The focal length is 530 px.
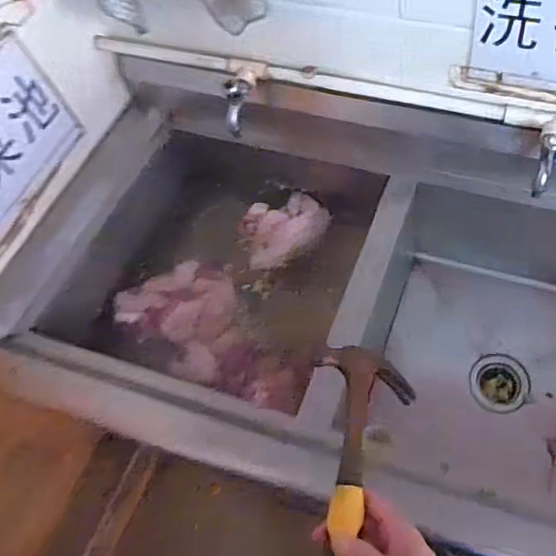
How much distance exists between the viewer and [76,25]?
0.945 meters

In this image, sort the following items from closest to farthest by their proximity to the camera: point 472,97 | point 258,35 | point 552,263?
1. point 472,97
2. point 258,35
3. point 552,263

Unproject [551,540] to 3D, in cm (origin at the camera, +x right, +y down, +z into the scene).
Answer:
(33.6, 32.0, 60.8)

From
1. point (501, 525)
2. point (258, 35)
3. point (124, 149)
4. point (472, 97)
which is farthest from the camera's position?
point (124, 149)

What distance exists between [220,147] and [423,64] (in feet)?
1.520

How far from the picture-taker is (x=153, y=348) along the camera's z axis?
3.284ft

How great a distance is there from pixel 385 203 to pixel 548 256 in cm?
34.4

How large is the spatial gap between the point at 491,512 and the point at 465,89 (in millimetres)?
594

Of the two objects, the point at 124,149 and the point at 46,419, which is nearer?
the point at 124,149

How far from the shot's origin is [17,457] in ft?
4.445

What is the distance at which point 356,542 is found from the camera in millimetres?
452

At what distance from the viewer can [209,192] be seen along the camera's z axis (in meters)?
1.077

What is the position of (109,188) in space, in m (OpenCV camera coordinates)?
(-0.294, -0.167, 1.043)

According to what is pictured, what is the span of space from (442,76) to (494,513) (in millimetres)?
614

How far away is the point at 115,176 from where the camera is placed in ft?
3.451

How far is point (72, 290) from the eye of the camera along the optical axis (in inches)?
38.73

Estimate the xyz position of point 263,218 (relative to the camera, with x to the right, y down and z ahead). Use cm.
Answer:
(-1.8, -11.7, 105.0)

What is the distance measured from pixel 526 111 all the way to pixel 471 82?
93 mm

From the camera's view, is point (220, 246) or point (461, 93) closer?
point (461, 93)

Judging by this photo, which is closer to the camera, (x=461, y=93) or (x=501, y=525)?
(x=501, y=525)

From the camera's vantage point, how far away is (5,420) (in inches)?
52.49

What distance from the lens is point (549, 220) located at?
91.5cm

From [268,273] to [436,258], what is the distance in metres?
0.347
